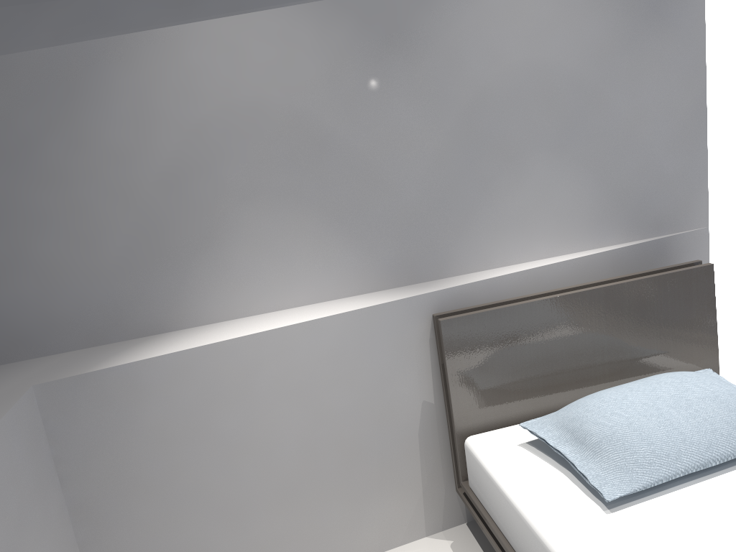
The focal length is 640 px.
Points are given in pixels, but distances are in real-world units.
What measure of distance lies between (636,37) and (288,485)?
1.97 meters

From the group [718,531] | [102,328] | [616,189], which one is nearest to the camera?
[718,531]

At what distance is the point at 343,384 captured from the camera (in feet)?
6.89

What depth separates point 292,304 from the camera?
7.20ft

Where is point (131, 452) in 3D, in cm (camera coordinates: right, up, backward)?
(-71, -53, -192)

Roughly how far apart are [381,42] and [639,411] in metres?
1.39

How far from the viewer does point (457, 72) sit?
2154mm

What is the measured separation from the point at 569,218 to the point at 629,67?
1.88ft

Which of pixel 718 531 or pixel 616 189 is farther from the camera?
pixel 616 189

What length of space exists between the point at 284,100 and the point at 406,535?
1.57 metres

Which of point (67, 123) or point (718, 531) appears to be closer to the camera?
point (718, 531)

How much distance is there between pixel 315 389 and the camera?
2.07 metres

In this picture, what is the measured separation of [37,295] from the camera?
6.60ft

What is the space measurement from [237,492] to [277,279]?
0.70m

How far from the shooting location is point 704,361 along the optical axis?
232cm

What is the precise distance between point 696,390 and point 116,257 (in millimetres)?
1828

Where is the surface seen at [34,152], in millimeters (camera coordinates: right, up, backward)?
(-1010, 373, -1929)

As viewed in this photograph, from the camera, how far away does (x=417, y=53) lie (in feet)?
6.93

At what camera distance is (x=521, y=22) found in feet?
7.11

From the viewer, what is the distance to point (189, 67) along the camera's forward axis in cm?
197

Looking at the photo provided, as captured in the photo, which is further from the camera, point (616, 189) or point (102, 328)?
point (616, 189)

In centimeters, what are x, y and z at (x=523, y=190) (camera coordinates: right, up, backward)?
(56, 31, -229)

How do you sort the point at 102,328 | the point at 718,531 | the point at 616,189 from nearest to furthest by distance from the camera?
1. the point at 718,531
2. the point at 102,328
3. the point at 616,189
